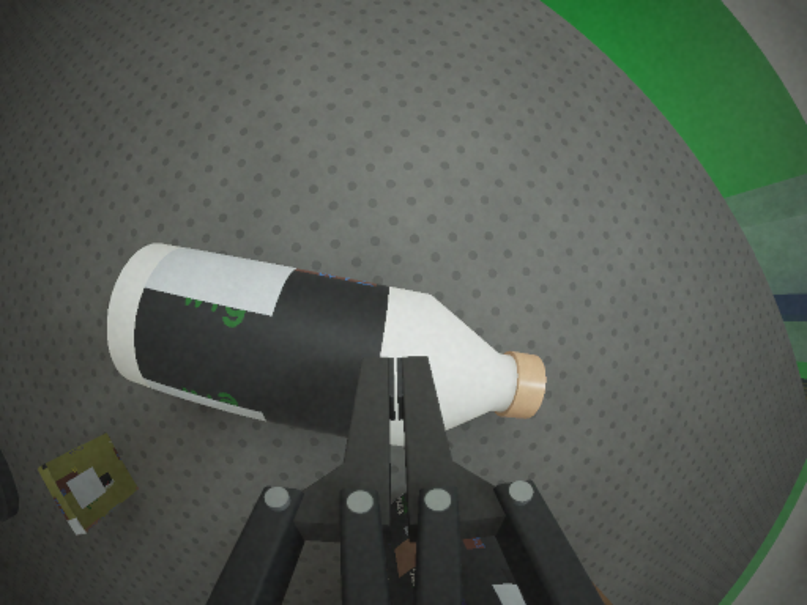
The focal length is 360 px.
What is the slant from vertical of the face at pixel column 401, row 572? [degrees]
about 0°
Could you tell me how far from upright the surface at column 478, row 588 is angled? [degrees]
about 0°
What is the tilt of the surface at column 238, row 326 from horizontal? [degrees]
about 13°
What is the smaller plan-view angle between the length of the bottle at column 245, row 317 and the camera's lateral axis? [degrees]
about 11°
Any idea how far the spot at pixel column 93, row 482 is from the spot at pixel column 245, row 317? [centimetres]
about 15.4 cm
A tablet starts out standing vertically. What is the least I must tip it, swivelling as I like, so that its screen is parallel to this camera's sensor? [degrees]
about 84°
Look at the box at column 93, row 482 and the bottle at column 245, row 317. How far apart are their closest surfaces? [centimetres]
about 7.5 cm
